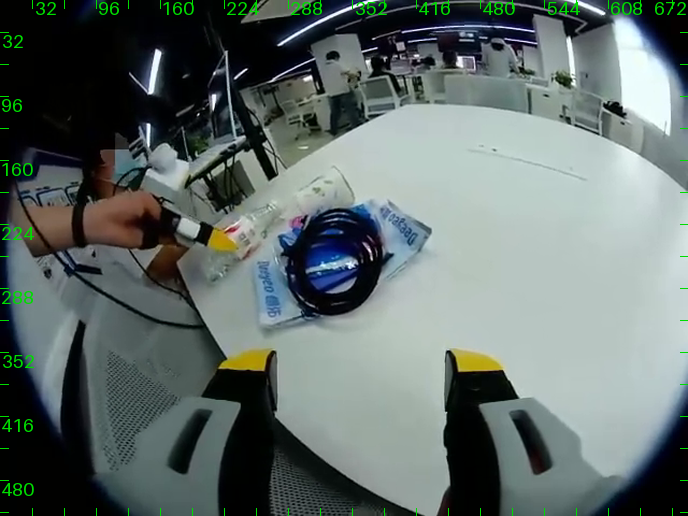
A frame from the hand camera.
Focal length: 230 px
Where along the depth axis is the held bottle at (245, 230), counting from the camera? ~32.5cm
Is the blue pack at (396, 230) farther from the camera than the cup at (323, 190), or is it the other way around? the cup
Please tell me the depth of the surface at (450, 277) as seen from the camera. ~22.2cm
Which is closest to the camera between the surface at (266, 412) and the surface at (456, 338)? the surface at (266, 412)
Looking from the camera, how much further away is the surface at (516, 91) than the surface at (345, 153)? ~9.2cm
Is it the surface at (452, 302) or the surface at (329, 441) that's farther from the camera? the surface at (452, 302)
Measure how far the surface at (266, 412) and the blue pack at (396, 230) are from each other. ~23.7cm
